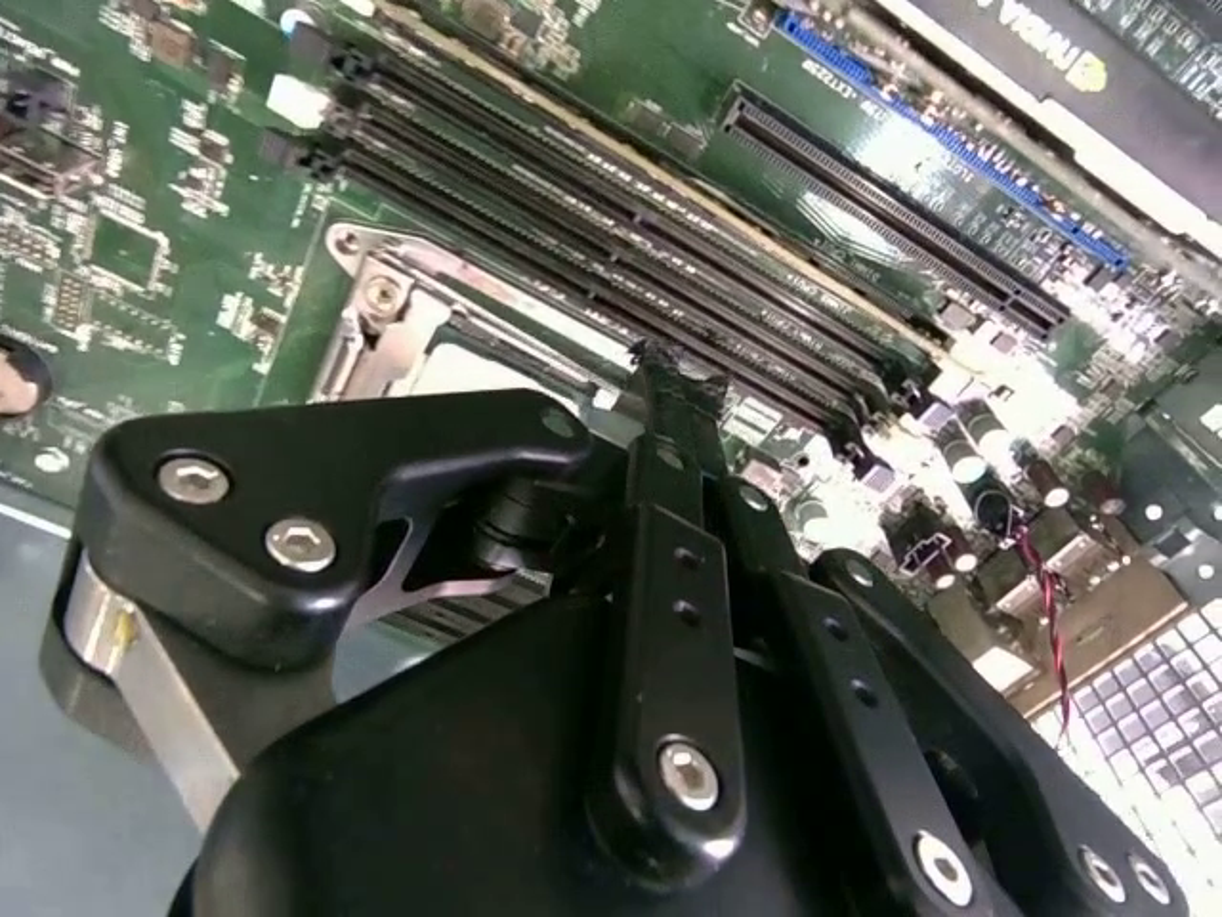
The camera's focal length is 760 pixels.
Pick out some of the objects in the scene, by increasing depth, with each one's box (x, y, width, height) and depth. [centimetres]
1. green motherboard: [0, 0, 1218, 506], 17.6 cm
2. red and black wire: [1014, 523, 57, 216], 18.8 cm

